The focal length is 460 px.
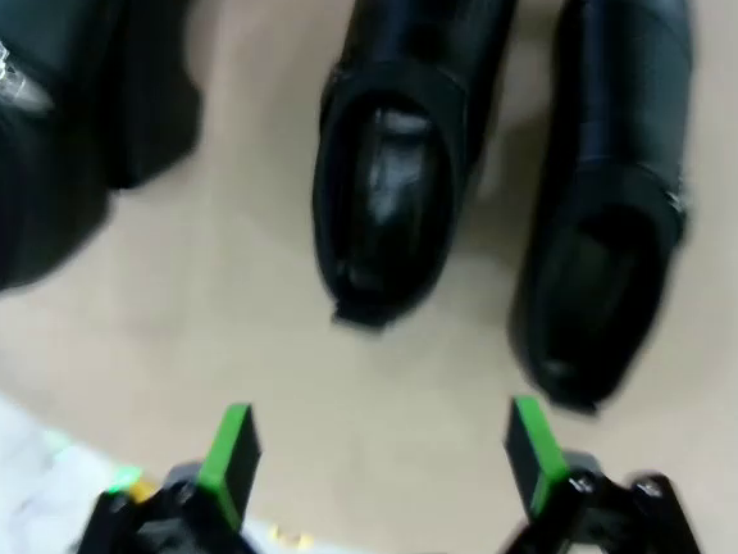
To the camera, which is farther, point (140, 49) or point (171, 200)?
point (171, 200)

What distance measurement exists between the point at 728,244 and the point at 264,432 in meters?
0.395

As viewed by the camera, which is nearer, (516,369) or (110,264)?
(516,369)

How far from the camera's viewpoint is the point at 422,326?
12.46 inches

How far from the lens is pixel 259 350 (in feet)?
1.162

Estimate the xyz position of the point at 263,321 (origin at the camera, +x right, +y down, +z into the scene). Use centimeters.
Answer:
(-8.0, 3.3, 34.4)

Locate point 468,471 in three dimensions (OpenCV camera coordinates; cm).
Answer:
(8.2, 16.1, 35.6)

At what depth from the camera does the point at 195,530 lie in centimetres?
8.4

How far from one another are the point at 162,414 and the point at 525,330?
1.177 ft

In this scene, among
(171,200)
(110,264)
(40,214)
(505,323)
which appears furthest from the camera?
(110,264)

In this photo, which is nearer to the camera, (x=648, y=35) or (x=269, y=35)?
(x=648, y=35)

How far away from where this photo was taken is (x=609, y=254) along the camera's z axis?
187 millimetres

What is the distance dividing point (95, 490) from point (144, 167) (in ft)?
2.190

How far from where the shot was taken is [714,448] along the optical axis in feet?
0.986

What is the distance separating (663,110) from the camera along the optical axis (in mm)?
173

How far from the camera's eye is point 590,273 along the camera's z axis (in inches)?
7.56

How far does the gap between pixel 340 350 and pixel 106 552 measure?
0.269m

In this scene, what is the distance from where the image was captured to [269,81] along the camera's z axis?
0.277 metres

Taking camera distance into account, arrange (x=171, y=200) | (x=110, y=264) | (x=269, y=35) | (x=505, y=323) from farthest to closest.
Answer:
(x=110, y=264) → (x=171, y=200) → (x=505, y=323) → (x=269, y=35)

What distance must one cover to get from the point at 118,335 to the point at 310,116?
0.892 feet

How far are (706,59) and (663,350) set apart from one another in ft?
0.659

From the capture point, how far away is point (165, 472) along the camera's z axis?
449 mm

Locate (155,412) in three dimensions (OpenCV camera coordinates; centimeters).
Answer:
(-21.1, 13.4, 41.4)
